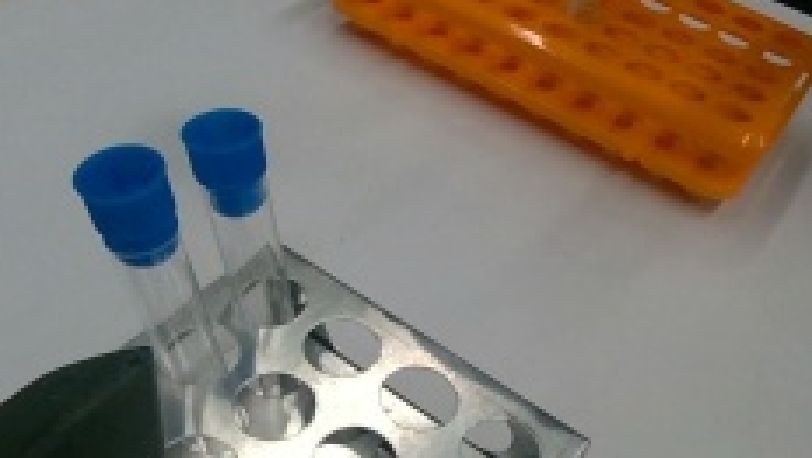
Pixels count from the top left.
the blue cap at (222,134) max extent: 21 millimeters
the blue cap at (222,134) depth value: 157 millimeters
estimated width of the blue cap at (222,134): 15 millimeters
estimated 3D distance, the orange rack at (673,82) to the blue cap at (222,134): 250 millimeters
